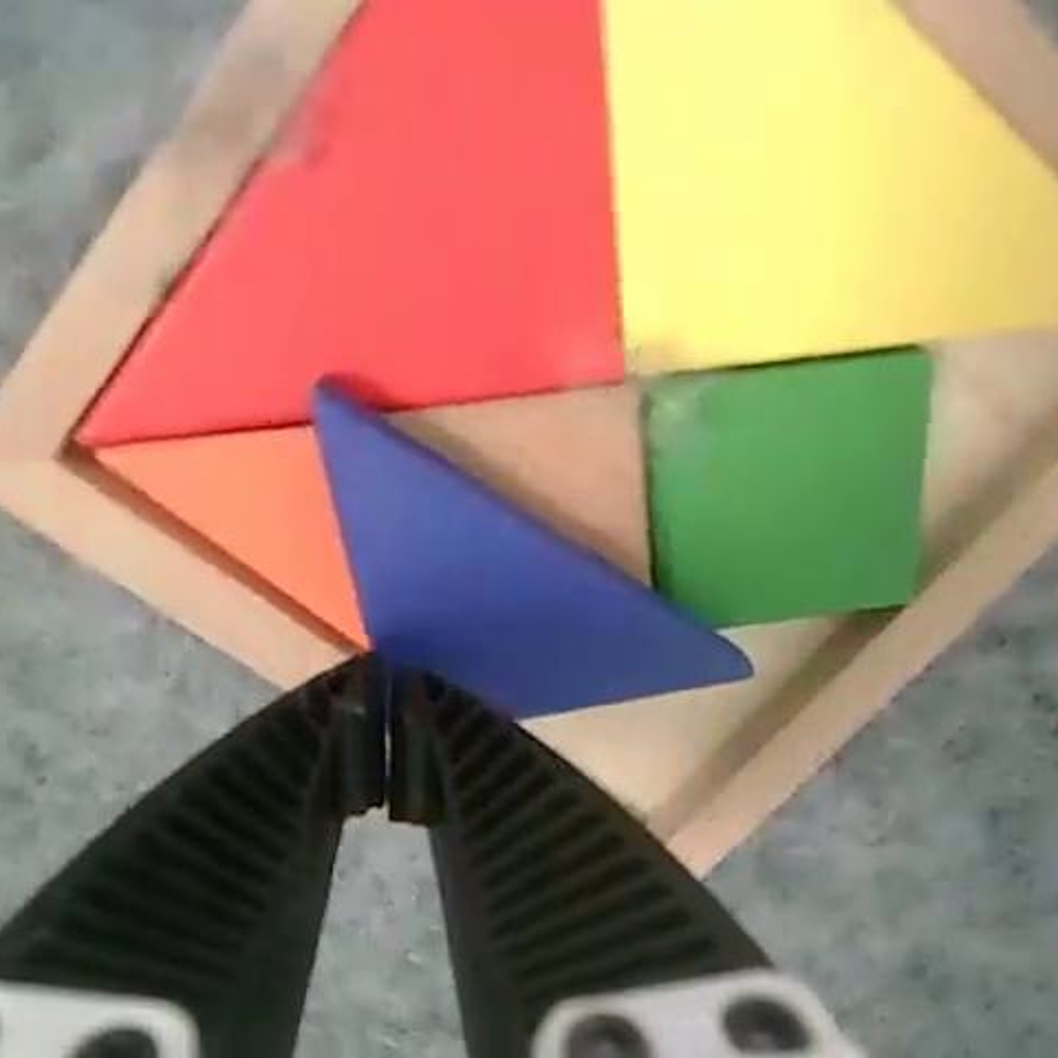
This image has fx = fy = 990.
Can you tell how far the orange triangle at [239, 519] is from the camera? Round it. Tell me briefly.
The distance between the lens and the orange triangle at [239, 519] is 5 inches.
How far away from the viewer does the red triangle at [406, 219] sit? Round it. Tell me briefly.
Along the camera's viewing axis, the red triangle at [406, 219] is 5 inches out.
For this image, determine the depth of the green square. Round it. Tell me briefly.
From where the picture was taken, the green square is about 5 inches away.
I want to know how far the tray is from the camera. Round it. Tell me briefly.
Relative to the camera, the tray sits at a depth of 5 inches.
